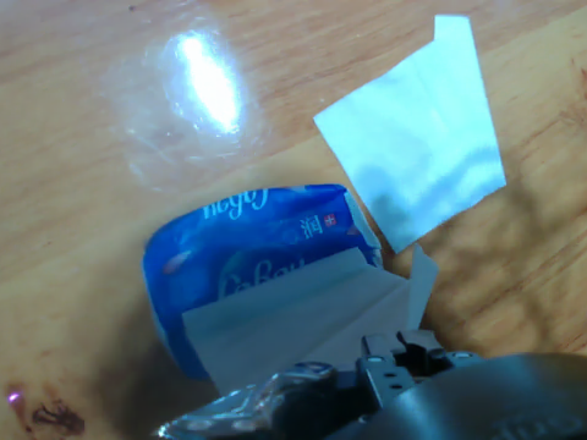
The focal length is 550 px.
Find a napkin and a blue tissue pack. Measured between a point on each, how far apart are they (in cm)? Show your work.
Napkin: at (407, 130), depth ≈ 39.5 cm
Blue tissue pack: at (265, 231), depth ≈ 35.5 cm
Difference across the image ≈ 12.2 cm
Depth difference = 39.5 − 35.5 = 4.0 cm
Total distance = √(difference across the image² + depth difference²) = √(12.2² + 4.0²) = 12.8 cm
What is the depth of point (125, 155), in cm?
36.6
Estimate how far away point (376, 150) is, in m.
0.393
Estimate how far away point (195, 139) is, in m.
0.372
